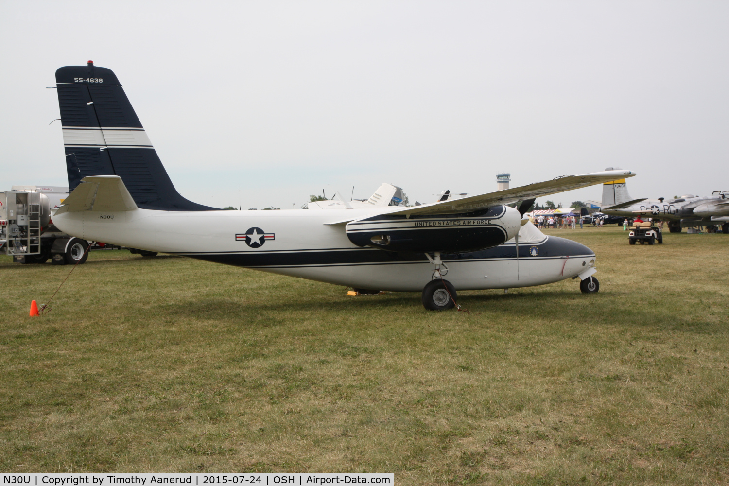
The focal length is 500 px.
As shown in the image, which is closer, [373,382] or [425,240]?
[373,382]

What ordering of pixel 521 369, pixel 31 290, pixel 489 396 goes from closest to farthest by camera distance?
pixel 489 396 → pixel 521 369 → pixel 31 290

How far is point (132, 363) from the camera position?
6.21 metres

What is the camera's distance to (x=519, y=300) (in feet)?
35.2

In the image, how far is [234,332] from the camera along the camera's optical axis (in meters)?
7.96

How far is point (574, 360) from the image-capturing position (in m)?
5.99

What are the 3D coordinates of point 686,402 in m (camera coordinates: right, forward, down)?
(3.00, 4.60, 1.48)

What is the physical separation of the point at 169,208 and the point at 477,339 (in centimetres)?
627

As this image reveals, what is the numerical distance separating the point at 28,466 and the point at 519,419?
3837mm

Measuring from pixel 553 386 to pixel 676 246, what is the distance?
25456mm

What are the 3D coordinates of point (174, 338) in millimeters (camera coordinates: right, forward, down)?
(-2894, 7555, 1449)

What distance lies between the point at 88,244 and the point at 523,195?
67.7 feet

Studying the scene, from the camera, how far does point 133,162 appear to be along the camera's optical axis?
948cm

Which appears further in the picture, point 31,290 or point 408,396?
point 31,290

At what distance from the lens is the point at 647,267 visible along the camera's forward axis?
1638cm

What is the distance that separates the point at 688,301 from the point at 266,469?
956 cm

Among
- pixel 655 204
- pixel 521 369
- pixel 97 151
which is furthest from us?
pixel 655 204

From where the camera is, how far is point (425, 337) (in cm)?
742

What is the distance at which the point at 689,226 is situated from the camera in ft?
129

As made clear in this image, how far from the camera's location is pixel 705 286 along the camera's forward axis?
1184cm

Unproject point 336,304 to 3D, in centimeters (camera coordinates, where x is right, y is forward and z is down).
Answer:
(-61, 1062, 133)

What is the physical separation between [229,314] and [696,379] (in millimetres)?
7429

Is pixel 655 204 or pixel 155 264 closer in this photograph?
pixel 155 264
